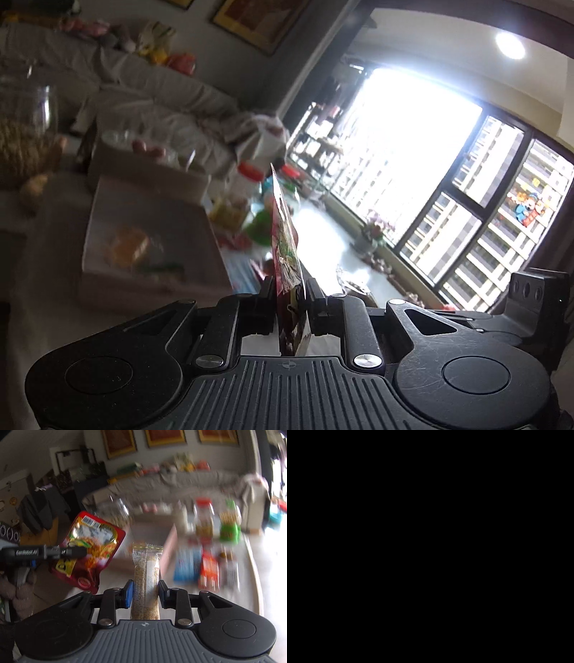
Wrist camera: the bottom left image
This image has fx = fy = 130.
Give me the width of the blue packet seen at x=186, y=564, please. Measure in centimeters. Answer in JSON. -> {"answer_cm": 7.8}
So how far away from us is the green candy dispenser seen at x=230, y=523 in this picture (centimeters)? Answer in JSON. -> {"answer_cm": 42.2}
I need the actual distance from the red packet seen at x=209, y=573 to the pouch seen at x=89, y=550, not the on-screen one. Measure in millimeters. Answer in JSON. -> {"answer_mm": 304}
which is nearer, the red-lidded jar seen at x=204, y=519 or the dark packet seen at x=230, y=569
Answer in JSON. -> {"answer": "dark packet"}
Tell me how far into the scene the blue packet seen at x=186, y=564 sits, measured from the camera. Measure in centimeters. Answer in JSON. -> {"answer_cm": 38.2}
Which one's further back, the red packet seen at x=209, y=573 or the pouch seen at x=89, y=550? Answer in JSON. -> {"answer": "red packet"}
